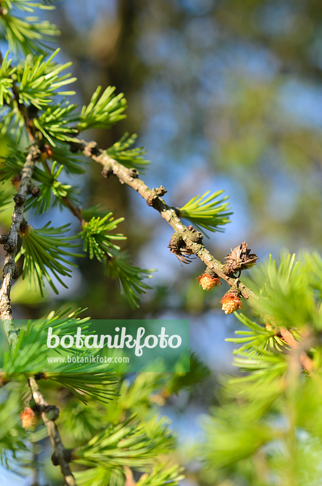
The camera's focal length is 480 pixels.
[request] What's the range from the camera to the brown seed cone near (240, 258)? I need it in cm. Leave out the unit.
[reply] 21.4
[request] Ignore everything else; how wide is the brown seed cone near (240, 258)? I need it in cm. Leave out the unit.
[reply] 1.4
